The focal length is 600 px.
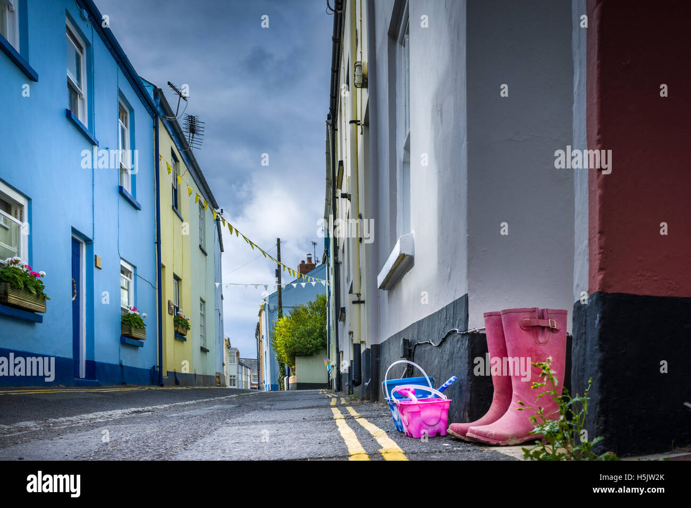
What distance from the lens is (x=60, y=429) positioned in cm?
425

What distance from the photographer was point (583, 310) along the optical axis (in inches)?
90.7

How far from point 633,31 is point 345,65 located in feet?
35.7

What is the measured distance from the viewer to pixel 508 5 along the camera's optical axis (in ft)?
11.5

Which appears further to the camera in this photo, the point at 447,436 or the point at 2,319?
the point at 2,319

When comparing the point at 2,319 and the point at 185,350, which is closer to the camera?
the point at 2,319

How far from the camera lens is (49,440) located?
358 cm

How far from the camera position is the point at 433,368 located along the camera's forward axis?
4.23 metres

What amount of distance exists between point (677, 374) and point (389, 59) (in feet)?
17.2

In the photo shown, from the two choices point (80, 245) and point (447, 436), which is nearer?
point (447, 436)

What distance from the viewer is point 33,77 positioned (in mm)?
7137

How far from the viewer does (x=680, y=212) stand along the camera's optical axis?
2.22 m

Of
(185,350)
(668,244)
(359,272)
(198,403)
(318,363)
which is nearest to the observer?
(668,244)

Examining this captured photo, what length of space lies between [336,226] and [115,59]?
26.0 feet

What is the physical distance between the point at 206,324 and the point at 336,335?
4.71 metres

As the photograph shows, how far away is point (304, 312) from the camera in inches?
1284

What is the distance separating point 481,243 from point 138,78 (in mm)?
10470

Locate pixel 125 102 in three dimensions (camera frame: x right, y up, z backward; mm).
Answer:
(-4250, 2927, -11609)

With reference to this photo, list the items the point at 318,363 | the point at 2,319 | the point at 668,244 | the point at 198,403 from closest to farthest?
the point at 668,244 → the point at 2,319 → the point at 198,403 → the point at 318,363

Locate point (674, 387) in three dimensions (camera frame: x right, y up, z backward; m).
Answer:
(1.19, -0.48, -2.17)

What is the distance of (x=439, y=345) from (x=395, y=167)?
2.95m

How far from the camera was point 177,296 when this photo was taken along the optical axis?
1574 centimetres

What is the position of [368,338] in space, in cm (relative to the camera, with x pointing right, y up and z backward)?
(32, -117, -839)
